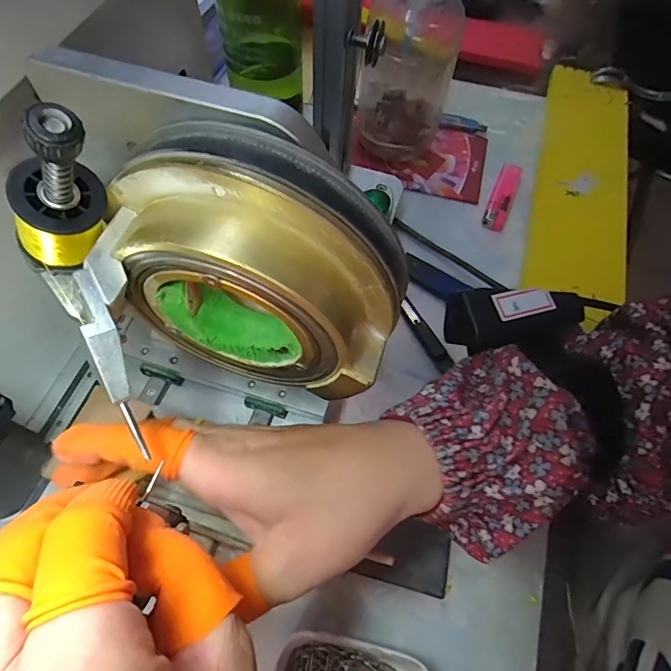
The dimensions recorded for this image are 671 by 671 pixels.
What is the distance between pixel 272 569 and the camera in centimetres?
15.6

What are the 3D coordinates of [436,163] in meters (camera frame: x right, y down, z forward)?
(0.096, -0.164, 0.429)

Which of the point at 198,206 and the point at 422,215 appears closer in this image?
the point at 198,206

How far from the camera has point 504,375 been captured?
192mm

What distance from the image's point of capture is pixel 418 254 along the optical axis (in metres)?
0.38

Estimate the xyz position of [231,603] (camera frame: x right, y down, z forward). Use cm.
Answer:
(-2.9, 7.4, 12.4)

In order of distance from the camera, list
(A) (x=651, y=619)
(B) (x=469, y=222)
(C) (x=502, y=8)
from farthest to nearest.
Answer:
(C) (x=502, y=8), (B) (x=469, y=222), (A) (x=651, y=619)

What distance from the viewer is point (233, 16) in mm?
361

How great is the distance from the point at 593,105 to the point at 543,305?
1.123 ft

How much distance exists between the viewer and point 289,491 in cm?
16.2

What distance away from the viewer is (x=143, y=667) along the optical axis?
0.09 m

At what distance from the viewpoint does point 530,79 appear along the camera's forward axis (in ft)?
1.57

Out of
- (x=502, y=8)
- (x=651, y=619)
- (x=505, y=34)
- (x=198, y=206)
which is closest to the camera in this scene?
(x=198, y=206)

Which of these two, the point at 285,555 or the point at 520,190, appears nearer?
the point at 285,555

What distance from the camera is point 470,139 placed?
44.8 centimetres

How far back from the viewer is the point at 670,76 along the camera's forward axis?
791 mm

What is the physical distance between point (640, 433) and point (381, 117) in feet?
1.02

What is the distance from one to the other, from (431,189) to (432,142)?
0.196 ft

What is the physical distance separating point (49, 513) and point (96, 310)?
6.3 centimetres

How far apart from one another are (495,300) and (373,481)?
4.68 inches

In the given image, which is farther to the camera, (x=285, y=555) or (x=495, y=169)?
(x=495, y=169)

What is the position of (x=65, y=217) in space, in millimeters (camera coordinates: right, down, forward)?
(-86, -37, 143)

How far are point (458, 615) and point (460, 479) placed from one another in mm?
134
